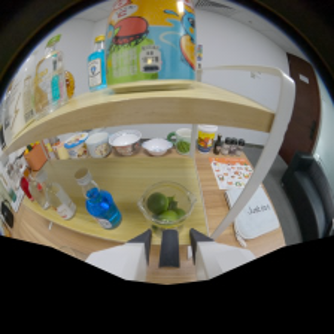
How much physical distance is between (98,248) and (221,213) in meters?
0.37

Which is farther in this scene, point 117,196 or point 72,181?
point 72,181

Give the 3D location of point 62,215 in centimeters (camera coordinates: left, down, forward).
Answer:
(17.6, 7.9, 15.1)

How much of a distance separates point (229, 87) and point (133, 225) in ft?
6.75

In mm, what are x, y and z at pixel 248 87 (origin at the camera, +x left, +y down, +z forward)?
(-1262, -1257, 1415)

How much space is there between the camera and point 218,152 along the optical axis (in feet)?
1.91

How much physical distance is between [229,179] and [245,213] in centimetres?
16.6

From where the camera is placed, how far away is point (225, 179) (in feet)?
1.51

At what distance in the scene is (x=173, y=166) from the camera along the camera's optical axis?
0.28 m

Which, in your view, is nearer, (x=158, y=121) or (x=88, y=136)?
(x=158, y=121)

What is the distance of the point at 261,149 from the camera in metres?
2.06

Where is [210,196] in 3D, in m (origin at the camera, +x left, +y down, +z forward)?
(-0.145, 0.093, 0.407)

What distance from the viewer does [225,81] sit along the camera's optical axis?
1422mm

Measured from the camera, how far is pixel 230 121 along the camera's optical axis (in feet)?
0.15

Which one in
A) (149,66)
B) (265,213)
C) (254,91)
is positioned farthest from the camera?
(254,91)

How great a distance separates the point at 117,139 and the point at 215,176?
1.493 ft

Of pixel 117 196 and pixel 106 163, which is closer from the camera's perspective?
pixel 117 196

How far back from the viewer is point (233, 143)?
546 millimetres

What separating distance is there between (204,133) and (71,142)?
624 mm

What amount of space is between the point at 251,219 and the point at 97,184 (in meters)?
0.41

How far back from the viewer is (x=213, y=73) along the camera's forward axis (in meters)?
1.37

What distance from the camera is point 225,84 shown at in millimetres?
1455

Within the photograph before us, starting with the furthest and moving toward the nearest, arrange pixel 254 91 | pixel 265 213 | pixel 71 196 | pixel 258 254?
pixel 254 91 > pixel 265 213 > pixel 258 254 > pixel 71 196
